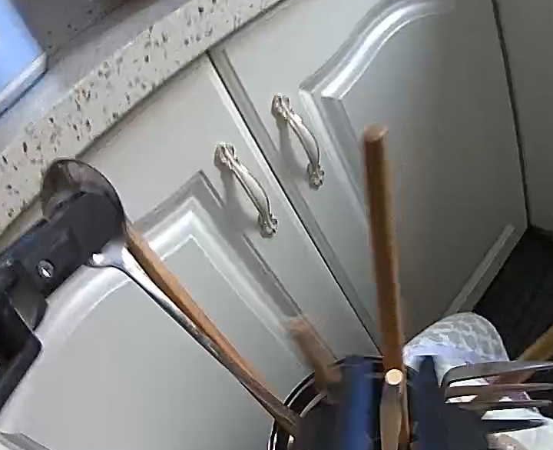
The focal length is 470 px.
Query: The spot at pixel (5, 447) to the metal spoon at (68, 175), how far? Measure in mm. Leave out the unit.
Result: 316
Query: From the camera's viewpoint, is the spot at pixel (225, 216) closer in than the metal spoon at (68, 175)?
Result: No
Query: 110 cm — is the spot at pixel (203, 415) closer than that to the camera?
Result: Yes
